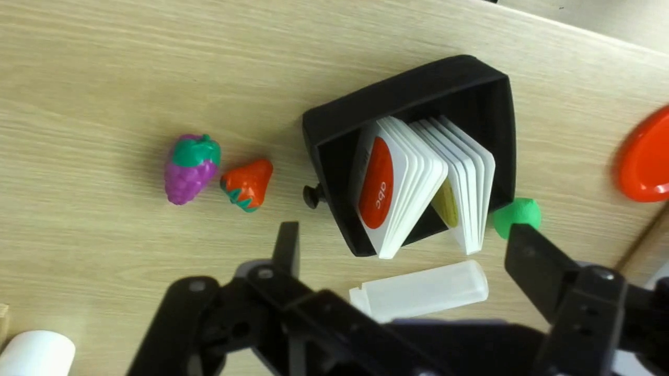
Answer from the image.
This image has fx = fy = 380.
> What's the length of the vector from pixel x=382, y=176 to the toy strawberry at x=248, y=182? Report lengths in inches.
4.8
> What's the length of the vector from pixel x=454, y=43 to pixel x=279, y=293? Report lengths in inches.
12.4
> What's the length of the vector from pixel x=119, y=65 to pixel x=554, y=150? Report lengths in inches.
17.4
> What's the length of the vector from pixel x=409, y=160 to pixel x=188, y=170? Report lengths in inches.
7.0
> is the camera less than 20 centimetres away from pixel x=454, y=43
no
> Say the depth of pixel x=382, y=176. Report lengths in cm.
31.1
